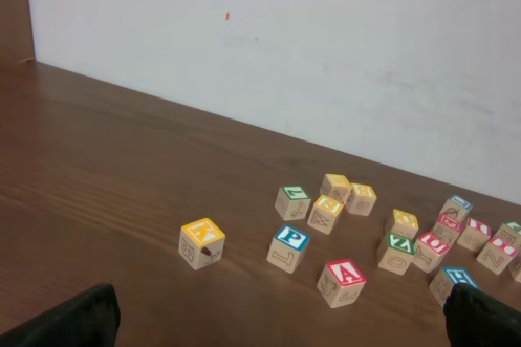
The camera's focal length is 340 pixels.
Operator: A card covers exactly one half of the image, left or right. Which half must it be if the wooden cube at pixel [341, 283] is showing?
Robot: left
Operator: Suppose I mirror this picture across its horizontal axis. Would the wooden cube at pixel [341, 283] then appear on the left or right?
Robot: right
